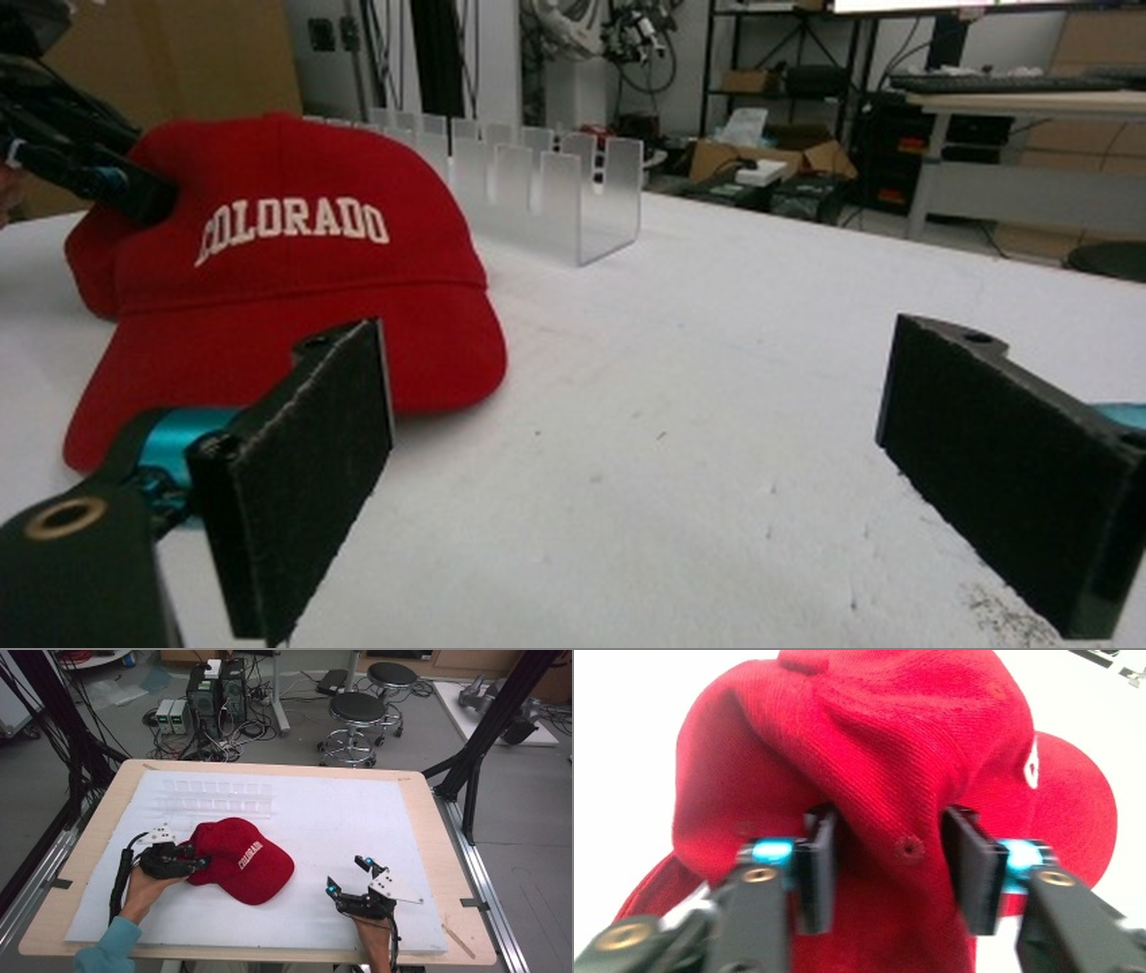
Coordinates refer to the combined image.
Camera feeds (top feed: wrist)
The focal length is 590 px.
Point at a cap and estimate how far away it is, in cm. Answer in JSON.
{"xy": [285, 255], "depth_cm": 23.7}
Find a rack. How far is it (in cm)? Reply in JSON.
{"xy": [541, 184], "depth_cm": 34.7}
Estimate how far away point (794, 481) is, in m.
0.190
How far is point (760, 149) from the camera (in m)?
2.511
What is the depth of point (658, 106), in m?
3.476
